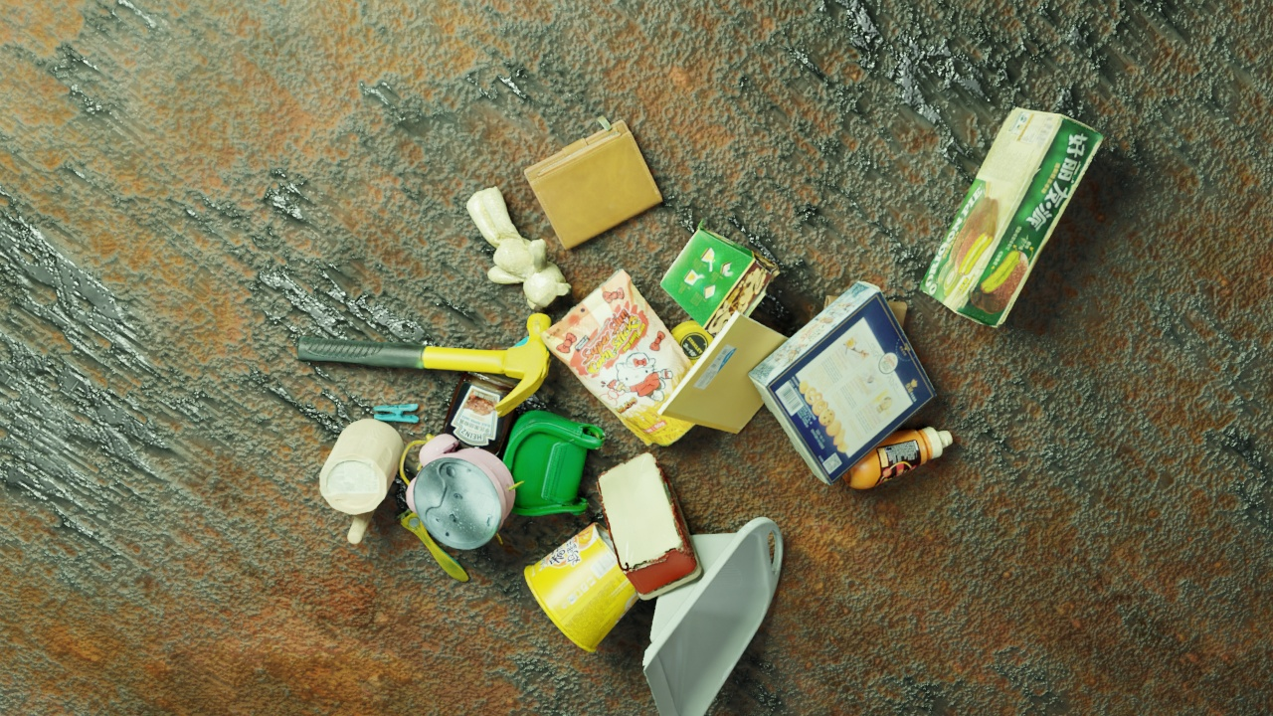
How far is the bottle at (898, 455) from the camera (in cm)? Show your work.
Endpoints: (844, 480), (948, 430)
Physical size ≈ 14.8 cm
Apparent size = √((948 − 844)² + (480 − 430)²) = 115 px
Focal length ≈ 910 px
Distance from the camera = focal length × physical size / apparent size = 910 × 14.8 / 115 = 117.1 cm
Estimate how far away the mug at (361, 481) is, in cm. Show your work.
Endpoints: (401, 438), (348, 539)
Physical size ≈ 14.0 cm
Apparent size = √((401 − 348)² + (539 − 438)²) = 114 px
Distance from the camera = focal length × physical size / apparent size = 910 × 14.0 / 114 = 111.8 cm
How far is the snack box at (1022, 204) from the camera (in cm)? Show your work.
Endpoints: (1064, 115), (957, 314)
Physical size ≈ 26.2 cm
Apparent size = √((1064 − 957)² + (314 − 115)²) = 226 px
Distance from the camera = focal length × physical size / apparent size = 910 × 26.2 / 226 = 105.5 cm
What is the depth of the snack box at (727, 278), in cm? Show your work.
Endpoints: (756, 252), (703, 328)
Physical size ≈ 10.9 cm
Apparent size = √((756 − 703)² + (328 − 252)²) = 93 px
Distance from the camera = focal length × physical size / apparent size = 910 × 10.9 / 93 = 106.7 cm
